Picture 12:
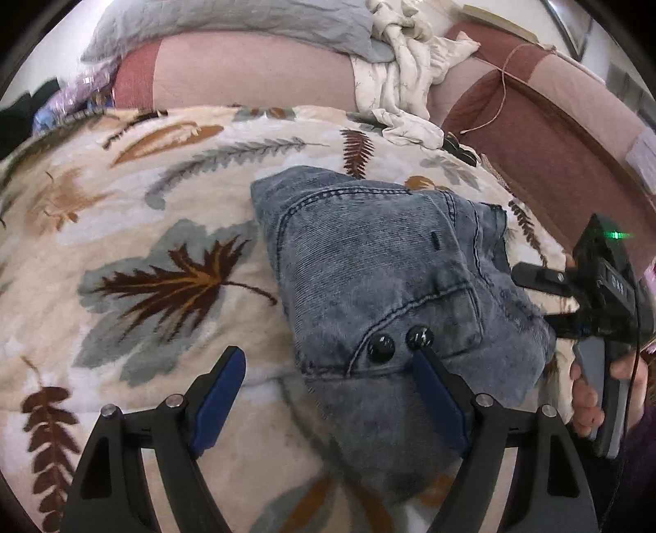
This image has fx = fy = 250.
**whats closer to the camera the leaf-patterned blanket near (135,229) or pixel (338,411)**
pixel (338,411)

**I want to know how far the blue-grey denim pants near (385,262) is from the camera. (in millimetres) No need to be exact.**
approx. 128 mm

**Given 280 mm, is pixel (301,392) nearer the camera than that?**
yes

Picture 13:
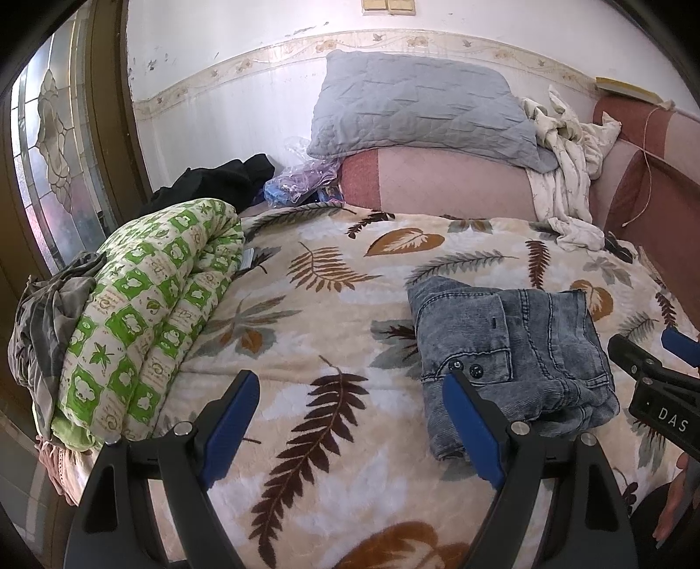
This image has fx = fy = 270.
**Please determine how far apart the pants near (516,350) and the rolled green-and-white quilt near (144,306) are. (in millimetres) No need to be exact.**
approx. 398 mm

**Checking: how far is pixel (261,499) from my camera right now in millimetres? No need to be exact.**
approx. 181 mm

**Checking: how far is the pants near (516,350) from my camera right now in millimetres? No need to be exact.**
approx. 220 mm

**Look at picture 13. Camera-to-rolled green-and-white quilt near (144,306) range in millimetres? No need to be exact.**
approx. 242 mm

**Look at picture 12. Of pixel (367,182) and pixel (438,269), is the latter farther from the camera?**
no

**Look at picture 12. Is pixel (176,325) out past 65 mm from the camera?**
yes

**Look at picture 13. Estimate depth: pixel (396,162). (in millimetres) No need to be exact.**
approx. 591 mm

